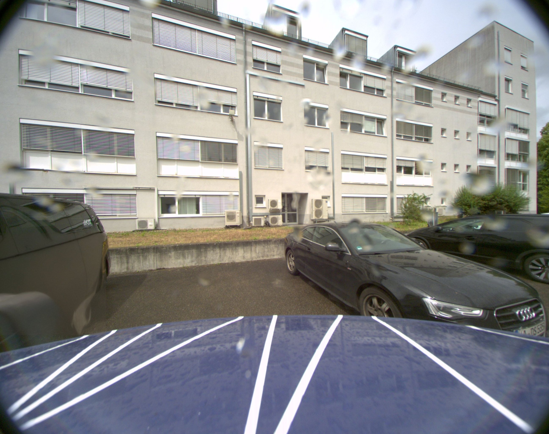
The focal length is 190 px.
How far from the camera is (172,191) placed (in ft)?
34.0

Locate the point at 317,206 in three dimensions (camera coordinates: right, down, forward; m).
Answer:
(2.72, -0.79, 12.41)

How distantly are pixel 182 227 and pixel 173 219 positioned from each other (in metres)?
0.60

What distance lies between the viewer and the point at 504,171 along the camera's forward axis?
19.7 metres

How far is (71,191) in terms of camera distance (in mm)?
9025

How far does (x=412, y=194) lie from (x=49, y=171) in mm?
22695

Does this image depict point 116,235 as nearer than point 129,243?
No

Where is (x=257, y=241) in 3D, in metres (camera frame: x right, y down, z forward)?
(-0.63, 0.81, 6.90)

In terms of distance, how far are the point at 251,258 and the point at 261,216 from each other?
577 centimetres

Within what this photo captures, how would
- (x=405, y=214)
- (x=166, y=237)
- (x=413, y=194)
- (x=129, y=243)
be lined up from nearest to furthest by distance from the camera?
(x=129, y=243), (x=166, y=237), (x=405, y=214), (x=413, y=194)

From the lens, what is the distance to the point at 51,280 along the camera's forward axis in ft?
8.88

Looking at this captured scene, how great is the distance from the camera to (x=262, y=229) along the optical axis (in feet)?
36.7

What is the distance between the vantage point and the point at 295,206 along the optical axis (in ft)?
47.9

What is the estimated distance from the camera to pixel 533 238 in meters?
4.17

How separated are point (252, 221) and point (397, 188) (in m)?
11.9

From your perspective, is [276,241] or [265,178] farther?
[265,178]

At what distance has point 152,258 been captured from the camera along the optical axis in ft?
17.6

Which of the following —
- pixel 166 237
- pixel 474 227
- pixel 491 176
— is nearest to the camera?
pixel 474 227

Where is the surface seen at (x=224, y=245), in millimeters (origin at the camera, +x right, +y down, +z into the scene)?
(-1669, 862, 6334)

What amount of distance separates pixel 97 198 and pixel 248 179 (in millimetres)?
7559

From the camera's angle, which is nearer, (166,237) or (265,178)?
(166,237)

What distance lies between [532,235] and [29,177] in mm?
17294

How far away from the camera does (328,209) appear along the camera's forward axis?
527 inches
